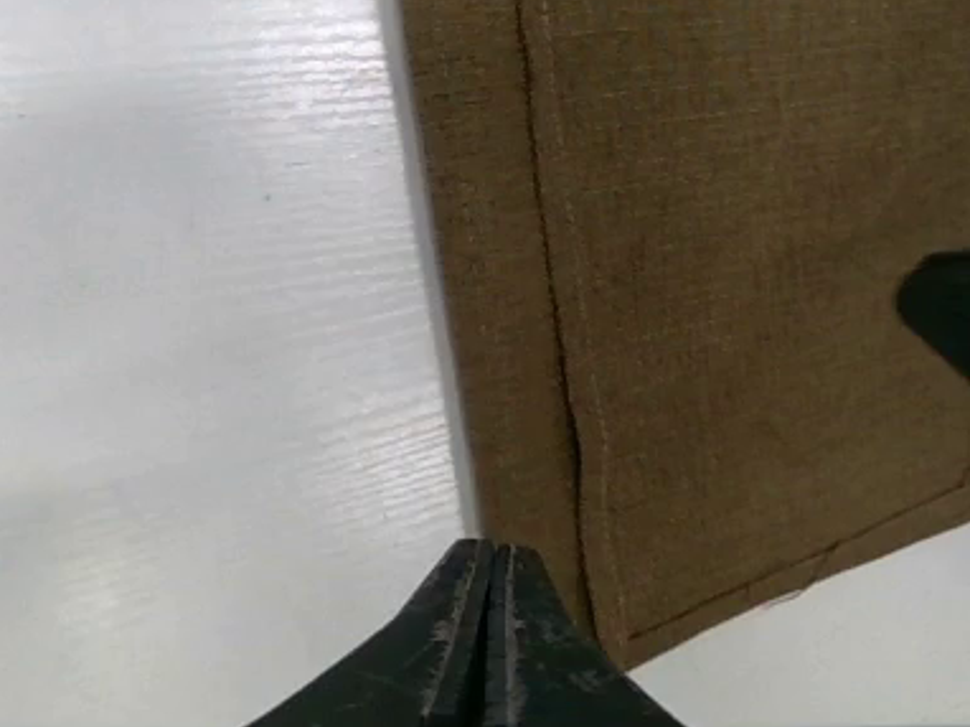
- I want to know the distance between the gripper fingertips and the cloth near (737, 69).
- Estimated at 0.192 m.
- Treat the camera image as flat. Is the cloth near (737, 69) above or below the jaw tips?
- The cloth near (737, 69) appears above the jaw tips in the camera image.
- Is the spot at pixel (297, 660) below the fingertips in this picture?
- Yes.
